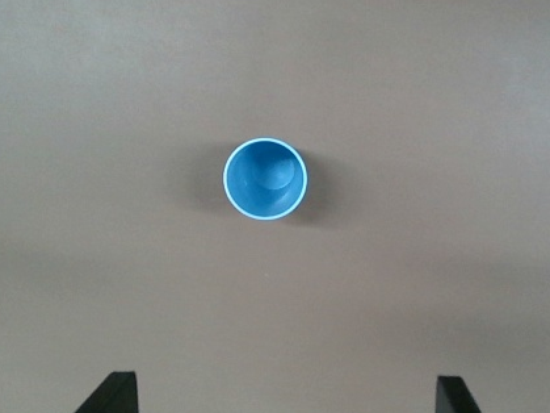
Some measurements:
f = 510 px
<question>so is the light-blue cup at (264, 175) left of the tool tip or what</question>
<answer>yes</answer>
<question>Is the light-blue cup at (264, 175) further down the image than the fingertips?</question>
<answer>no</answer>
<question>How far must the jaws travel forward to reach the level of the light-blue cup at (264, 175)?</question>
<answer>around 17 in</answer>
